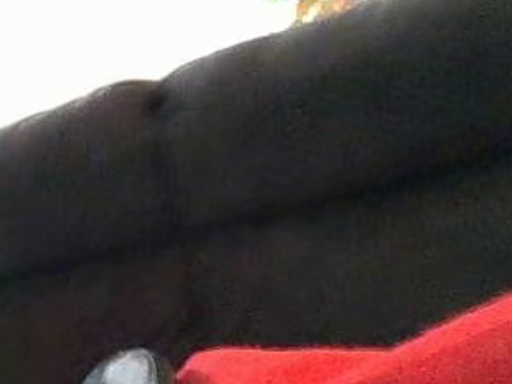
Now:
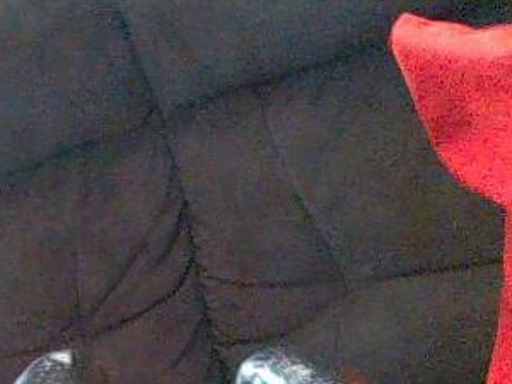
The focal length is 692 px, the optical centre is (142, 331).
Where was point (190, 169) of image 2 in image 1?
[201, 273]
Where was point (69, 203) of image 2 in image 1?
[101, 293]
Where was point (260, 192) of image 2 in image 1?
[254, 292]
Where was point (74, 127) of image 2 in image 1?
[114, 235]
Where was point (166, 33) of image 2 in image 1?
[195, 173]
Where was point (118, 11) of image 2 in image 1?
[161, 155]
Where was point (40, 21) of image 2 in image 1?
[102, 155]
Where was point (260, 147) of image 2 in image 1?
[256, 259]
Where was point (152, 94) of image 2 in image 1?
[178, 216]
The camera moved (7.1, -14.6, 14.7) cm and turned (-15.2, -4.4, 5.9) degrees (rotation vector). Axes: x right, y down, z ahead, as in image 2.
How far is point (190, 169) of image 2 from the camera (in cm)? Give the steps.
In image 1: (201, 273)
Lens distortion: small
Corrected for the turn = (201, 273) rotated by (15.2, 4.4, -5.9) degrees = (244, 69)
Parallax in y = 69 − 169 = -100 px
Pixels from centre = 69 − 331 = -262 px
Depth = (focal length × move down − pixels from centre × move ahead) ÷ parallax = (692 × (-14.6) − (-262) × 14.7) ÷ (-100) = (-10103.2 − (-3851.4)) ÷ (-100) = -6251.8 ÷ (-100) = 62.5 cm
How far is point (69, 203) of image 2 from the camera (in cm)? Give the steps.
In image 1: (101, 293)
Lens distortion: small
Corrected for the turn = (101, 293) rotated by (15.2, 4.4, -5.9) degrees = (140, 104)
Parallax in y = 104 − 203 = -99 px
Pixels from centre = 104 − 331 = -227 px
Depth = (focal length × move down − pixels from centre × move ahead) ÷ parallax = (692 × (-14.6) − (-227) × 14.7) ÷ (-99) = (-10103.2 − (-3336.9)) ÷ (-99) = -6766.3 ÷ (-99) = 68.3 cm
